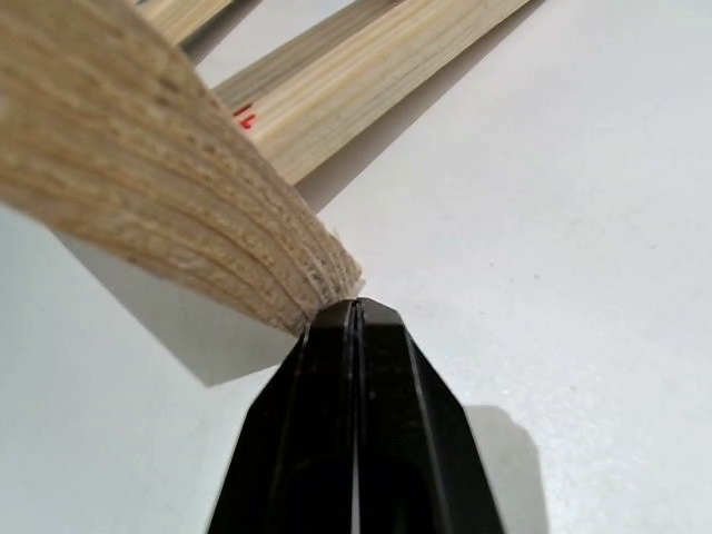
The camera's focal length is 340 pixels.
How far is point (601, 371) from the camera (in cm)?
8.2
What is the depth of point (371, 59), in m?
0.112
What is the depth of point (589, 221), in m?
0.099
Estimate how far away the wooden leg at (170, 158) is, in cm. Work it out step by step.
Actual size ≈ 3.5 cm
Endpoints: (125, 258), (204, 86)
Apparent size = √((204 − 125)² + (258 − 86)²) = 189 px
Distance = focal length × actual size ÷ apparent size = 340 × 3.5 ÷ 189 = 6.3 cm
